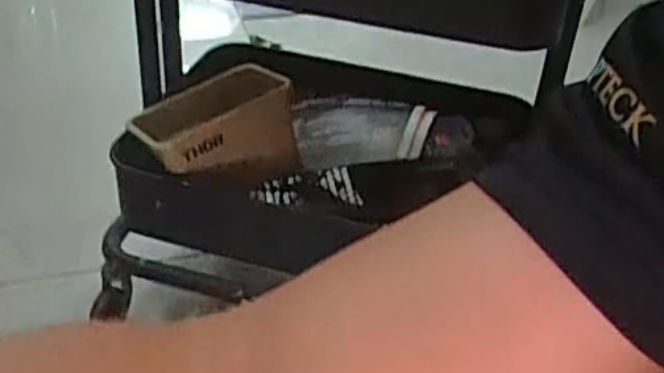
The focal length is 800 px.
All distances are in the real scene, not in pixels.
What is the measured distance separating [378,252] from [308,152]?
60.6 centimetres

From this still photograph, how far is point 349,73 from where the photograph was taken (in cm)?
99.7

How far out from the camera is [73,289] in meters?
0.97

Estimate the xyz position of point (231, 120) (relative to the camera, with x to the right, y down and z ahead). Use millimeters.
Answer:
(-99, -65, 783)

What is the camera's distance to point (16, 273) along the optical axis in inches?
37.71

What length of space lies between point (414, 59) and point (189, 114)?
0.27 meters

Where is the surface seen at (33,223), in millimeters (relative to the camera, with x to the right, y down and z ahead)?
(-405, 50, 1092)

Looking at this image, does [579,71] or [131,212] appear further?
[131,212]

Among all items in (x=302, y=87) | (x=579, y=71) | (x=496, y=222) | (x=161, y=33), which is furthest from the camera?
(x=302, y=87)

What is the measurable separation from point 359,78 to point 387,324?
79.4cm

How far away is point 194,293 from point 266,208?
11.8 centimetres

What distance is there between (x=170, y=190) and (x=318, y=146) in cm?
16.8

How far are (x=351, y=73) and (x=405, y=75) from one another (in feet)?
0.22

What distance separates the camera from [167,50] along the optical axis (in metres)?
0.84

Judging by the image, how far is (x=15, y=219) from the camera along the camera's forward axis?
3.519 feet

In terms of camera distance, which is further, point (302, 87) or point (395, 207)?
point (302, 87)

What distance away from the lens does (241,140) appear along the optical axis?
31.49 inches

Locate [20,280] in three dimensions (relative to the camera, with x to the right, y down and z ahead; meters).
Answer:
(-0.367, 0.110, 0.950)

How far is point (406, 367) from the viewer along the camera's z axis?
0.719 ft

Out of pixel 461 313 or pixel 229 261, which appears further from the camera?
pixel 229 261

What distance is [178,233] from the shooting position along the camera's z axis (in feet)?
2.73

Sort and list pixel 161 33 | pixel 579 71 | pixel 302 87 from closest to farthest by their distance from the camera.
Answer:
pixel 579 71 < pixel 161 33 < pixel 302 87

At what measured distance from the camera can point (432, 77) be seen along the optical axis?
972 mm
